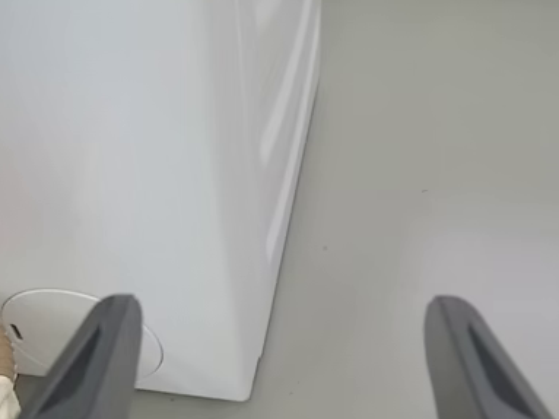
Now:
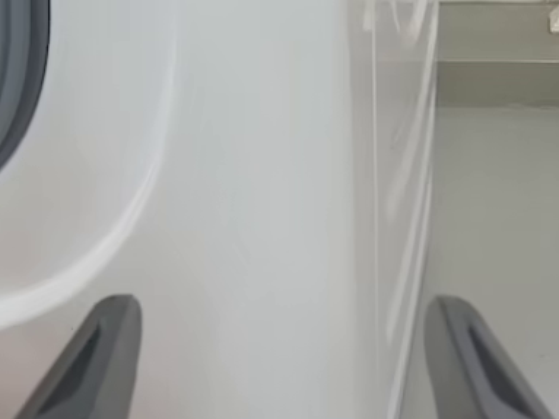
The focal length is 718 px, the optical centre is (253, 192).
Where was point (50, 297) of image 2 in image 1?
out of view
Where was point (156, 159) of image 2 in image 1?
out of view
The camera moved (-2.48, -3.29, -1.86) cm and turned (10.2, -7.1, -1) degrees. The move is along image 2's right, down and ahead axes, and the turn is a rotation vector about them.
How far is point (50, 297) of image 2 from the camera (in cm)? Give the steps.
Same point in image 1: out of view, so can't triangulate
Estimated depth ≈ 37.8 cm
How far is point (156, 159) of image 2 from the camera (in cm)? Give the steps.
Same point in image 1: out of view, so can't triangulate
Estimated depth ≈ 30.4 cm
